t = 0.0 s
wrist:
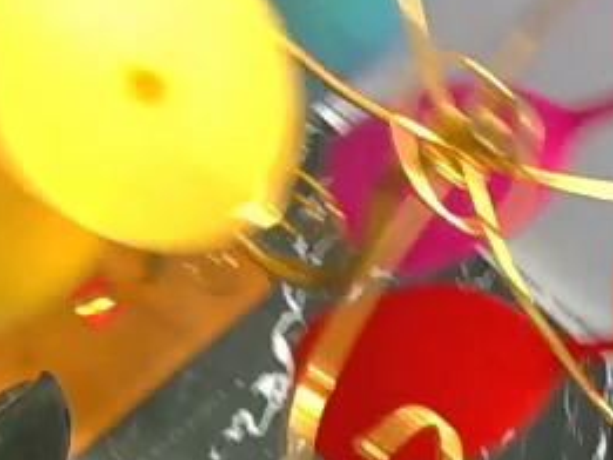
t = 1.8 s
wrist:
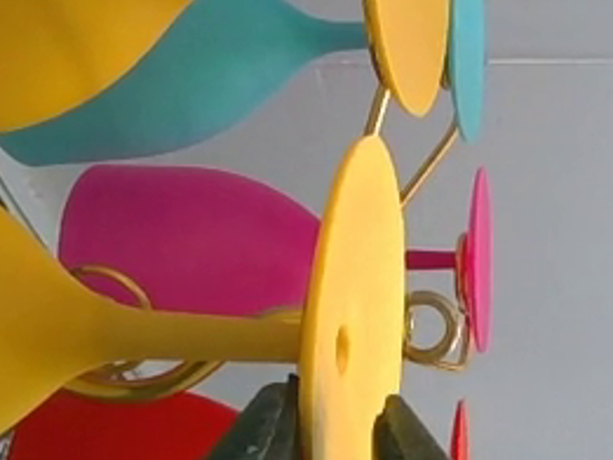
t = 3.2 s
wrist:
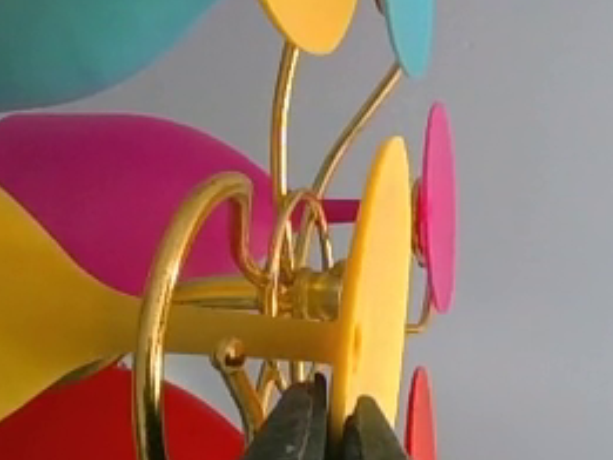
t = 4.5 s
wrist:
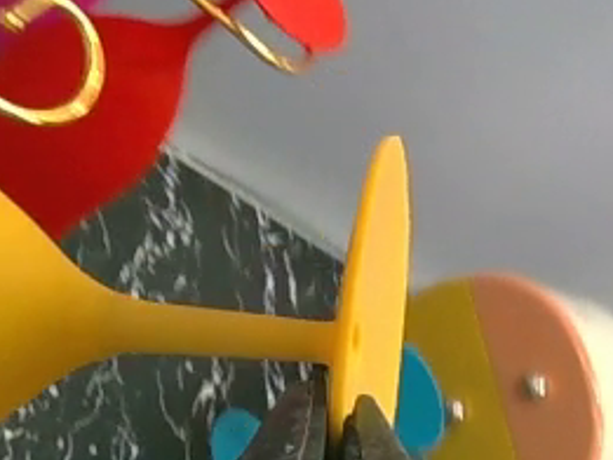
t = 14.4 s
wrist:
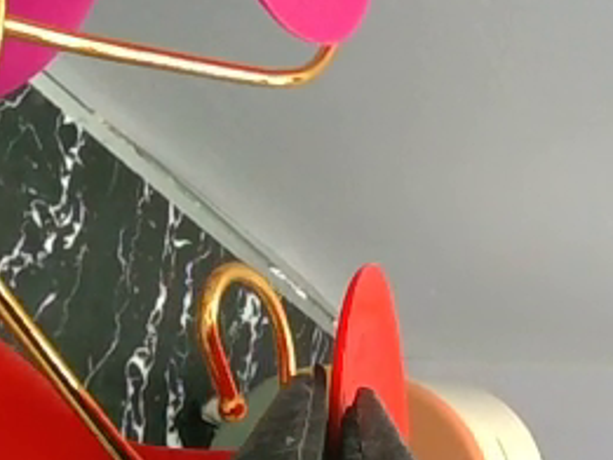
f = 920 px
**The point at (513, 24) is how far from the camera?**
~0.53 meters

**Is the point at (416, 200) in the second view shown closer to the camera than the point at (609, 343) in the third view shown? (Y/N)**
Y

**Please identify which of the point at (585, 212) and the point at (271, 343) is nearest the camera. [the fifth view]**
the point at (585, 212)

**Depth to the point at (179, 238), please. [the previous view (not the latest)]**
~0.79 meters

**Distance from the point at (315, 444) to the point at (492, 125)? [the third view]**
~0.50 meters

